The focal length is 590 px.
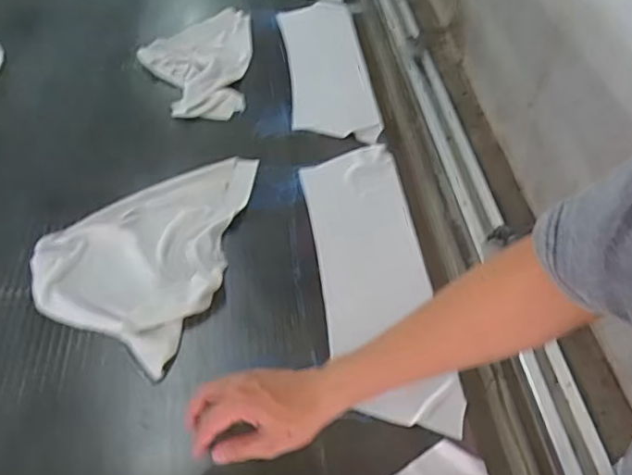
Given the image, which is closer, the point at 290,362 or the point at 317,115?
the point at 290,362

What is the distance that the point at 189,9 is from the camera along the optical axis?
4.091ft

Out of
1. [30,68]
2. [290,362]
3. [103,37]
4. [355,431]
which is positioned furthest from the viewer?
[103,37]

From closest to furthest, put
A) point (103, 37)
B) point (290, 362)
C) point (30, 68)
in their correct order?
point (290, 362) → point (30, 68) → point (103, 37)

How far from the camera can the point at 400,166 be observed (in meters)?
0.96

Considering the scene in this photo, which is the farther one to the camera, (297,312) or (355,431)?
(297,312)

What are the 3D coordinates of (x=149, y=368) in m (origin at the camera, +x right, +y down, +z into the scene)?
(-0.185, 0.147, 0.671)

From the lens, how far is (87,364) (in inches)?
26.77

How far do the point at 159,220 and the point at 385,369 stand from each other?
1.428 feet

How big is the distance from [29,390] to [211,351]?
0.20m

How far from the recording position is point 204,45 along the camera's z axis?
1130mm

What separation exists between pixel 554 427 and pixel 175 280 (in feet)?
1.56

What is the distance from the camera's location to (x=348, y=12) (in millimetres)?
1306

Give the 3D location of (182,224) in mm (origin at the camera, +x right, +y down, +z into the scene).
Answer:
(-181, -17, 825)

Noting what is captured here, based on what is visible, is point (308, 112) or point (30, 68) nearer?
point (30, 68)

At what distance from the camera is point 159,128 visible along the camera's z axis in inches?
38.71

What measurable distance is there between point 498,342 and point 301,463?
0.25 m

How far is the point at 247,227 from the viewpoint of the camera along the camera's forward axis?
81.7 centimetres

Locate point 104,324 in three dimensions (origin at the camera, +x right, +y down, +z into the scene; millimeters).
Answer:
(-246, 102, 707)

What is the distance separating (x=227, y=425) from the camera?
54.7 cm

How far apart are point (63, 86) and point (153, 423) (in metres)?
0.62

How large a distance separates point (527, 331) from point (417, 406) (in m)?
0.20

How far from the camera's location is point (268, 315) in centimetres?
73.4
